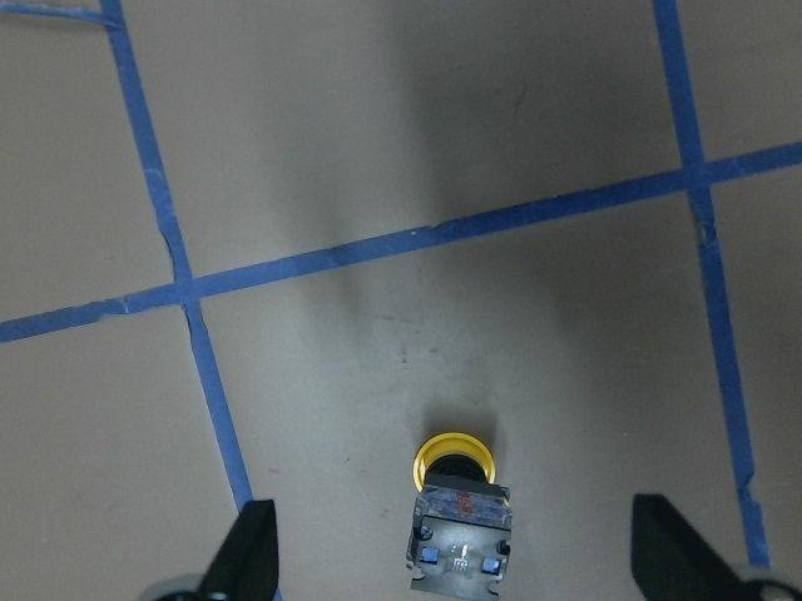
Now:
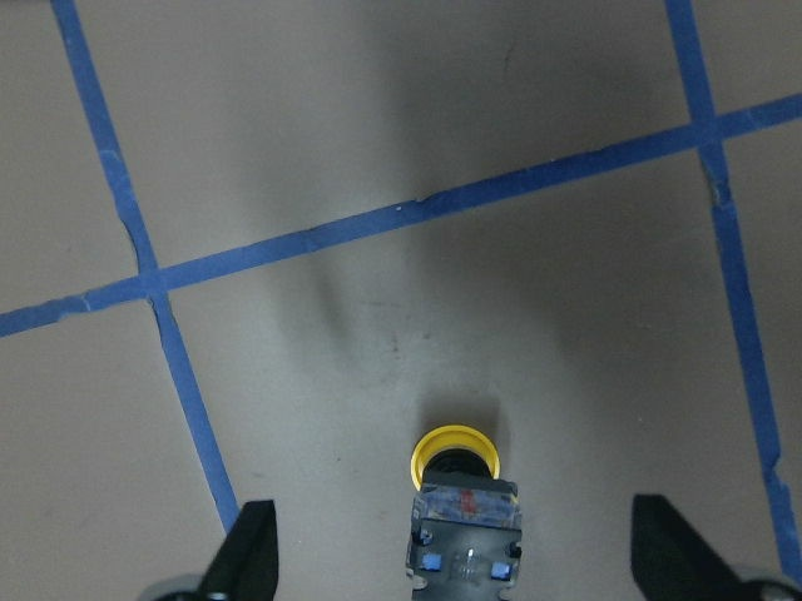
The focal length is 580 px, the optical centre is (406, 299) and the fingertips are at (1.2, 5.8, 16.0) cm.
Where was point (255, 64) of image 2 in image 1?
[291, 97]
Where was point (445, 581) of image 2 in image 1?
[441, 573]
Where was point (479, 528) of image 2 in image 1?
[474, 526]
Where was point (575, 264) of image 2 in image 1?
[573, 290]
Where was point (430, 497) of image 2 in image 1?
[431, 497]
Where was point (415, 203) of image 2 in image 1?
[429, 229]
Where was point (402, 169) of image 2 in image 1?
[419, 198]
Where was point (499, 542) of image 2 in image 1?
[491, 540]
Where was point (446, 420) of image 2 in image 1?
[448, 427]
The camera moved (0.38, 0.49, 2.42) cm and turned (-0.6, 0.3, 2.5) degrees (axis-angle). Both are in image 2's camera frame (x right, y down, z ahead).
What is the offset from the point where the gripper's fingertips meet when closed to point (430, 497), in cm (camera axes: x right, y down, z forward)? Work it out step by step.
Same point in image 1: (431, 497)
Lens distortion: small
With the camera's turn undone = (431, 497) rotated by (0.6, -0.3, -2.5) degrees = (436, 489)
Parallax in y = 489 - 497 = -8 px, too small to triangulate
Depth ≈ 19.7 cm
Right of the camera = (x - centre x) · depth / focal length = (430 - 406) · 19.7 / 580 = 0.8 cm
Down from the camera = (y - centre y) · depth / focal length = (497 - 299) · 19.7 / 580 = 6.7 cm
Offset = (right, down, depth) - fingertips = (0.8, 6.7, 19.7) - (1.2, 5.8, 16.0) = (-0.4, 0.9, 3.7) cm
Would closing now pinch that exact spot? no
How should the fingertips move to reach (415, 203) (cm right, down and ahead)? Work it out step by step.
Same point in image 1: (429, 229)
Lens distortion: small
With the camera's turn undone = (429, 229) rotated by (0.6, -0.3, -2.5) degrees = (423, 222)
Parallax in y = 222 - 203 = 19 px
Pixels from centre = 222 - 299 = -77 px
Depth = (focal length · move down - pixels from centre · move ahead) / parallax = (580 · 0.49 - (-77) · 2.42) / 19 = (284.2 - (-186.34)) / 19 = 470.54 / 19 = 24.8 cm
Right of the camera = (x - centre x) · depth / focal length = (415 - 406) · 24.8 / 580 = 0.4 cm
Down from the camera = (y - centre y) · depth / focal length = (203 - 299) · 24.8 / 580 = -4.1 cm
Offset = (right, down, depth) - fingertips = (0.4, -4.1, 24.8) - (1.2, 5.8, 16.0) = (-0.8, -9.9, 8.8) cm
Would closing now pinch that exact spot? no
